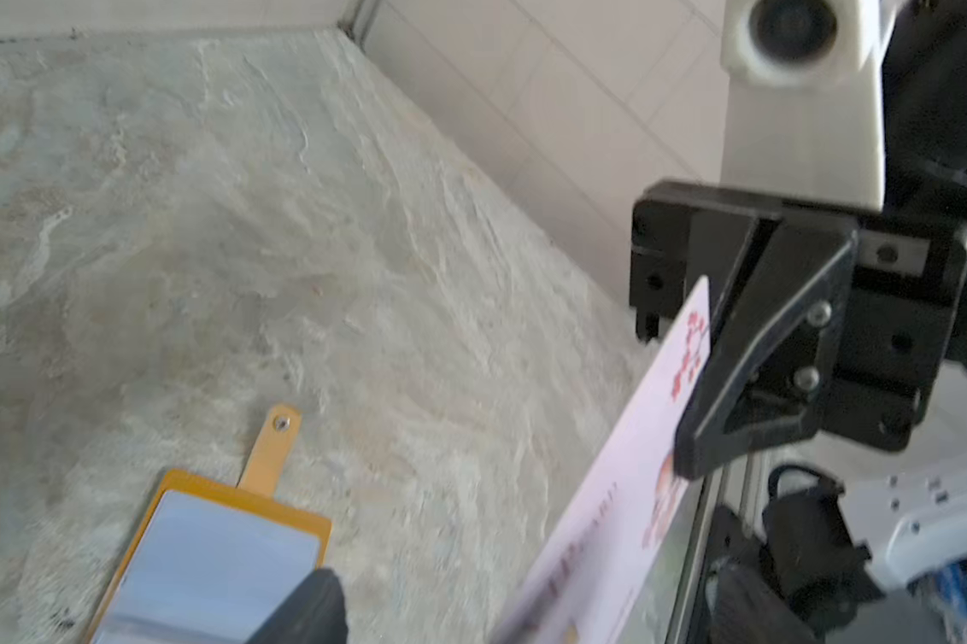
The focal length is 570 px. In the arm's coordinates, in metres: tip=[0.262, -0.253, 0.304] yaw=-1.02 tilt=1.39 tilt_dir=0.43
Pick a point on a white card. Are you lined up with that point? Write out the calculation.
White card: pixel (553, 639)
Where the gripper would land if lowered vertically: (521, 600)
Gap right in the image ≈ 0.013 m
Gap up in the image ≈ 0.000 m
Image right, in the arm's axes = (cos(yaw), sin(yaw)) = (cos(-1.02), sin(-1.02)) = (0.523, -0.852)
Image up, in the arm's axes = (-sin(yaw), cos(yaw)) = (0.852, 0.523)
Move = gap right × image right + gap up × image up = 0.013 × (0.523, -0.852) + 0.000 × (0.852, 0.523) = (0.007, -0.011) m
Goal = tip + move = (0.262, -0.253) + (0.007, -0.011) = (0.269, -0.264) m
Length of the move = √(0.007² + (-0.011)²) = 0.013 m
Lined up (within 0.02 m)? 0.013 < 0.02, so yes
